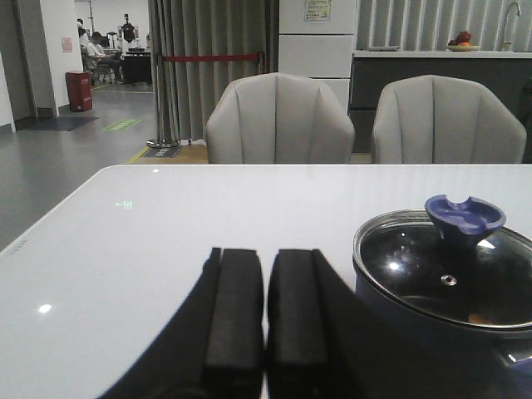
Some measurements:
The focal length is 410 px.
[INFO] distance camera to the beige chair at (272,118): 1390 mm
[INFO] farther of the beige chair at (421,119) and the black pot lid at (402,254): the beige chair
